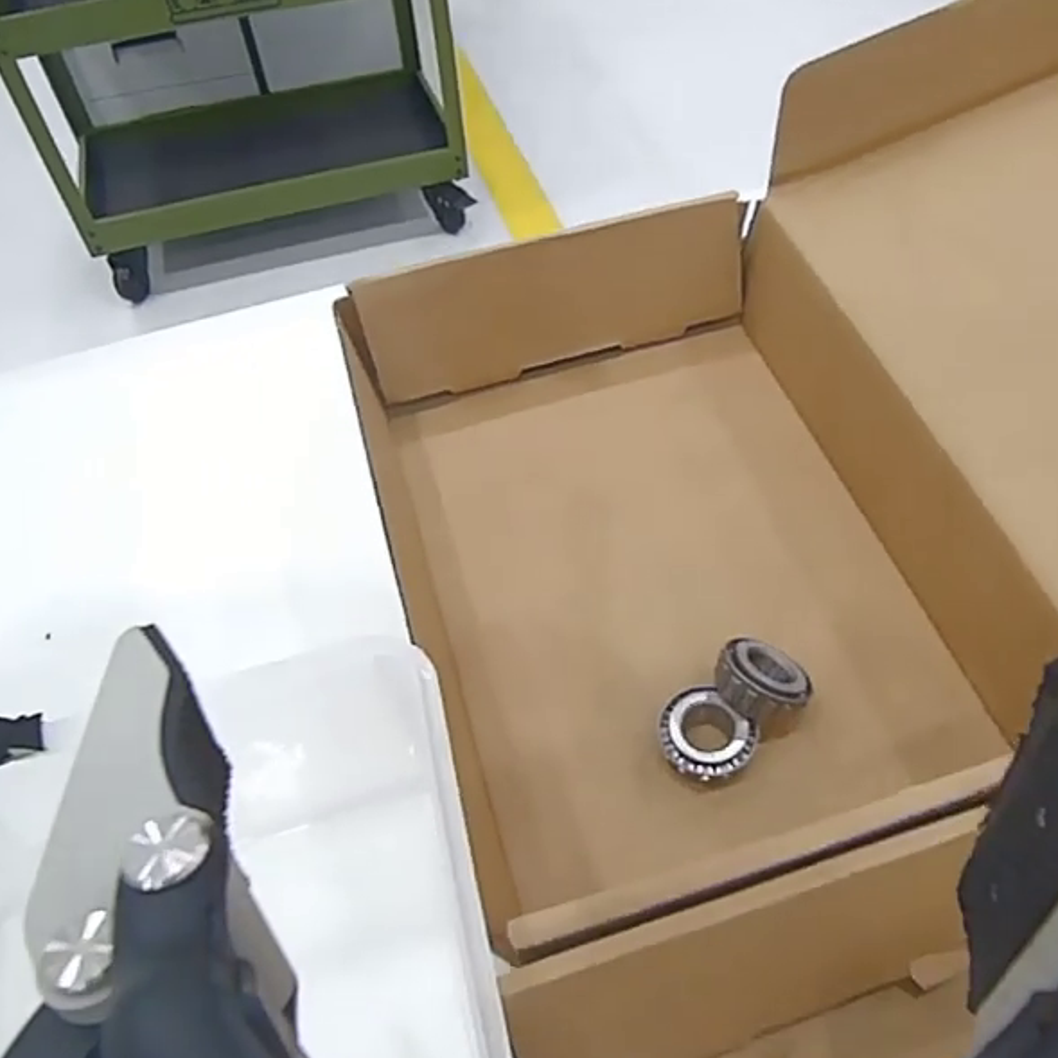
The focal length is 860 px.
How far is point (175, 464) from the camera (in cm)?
43.5
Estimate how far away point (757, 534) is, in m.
0.389
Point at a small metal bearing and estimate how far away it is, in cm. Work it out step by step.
Location: (697, 710)
Endpoints: (665, 705), (742, 768)
Apparent span = sqrt((742 - 665)**2 + (768 - 705)**2) = 99 px
Actual span ~ 3.7 cm
Distance = focal length * actual span / apparent span = 860 * 3.7 / 99 = 32.1 cm
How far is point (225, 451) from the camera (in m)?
0.439
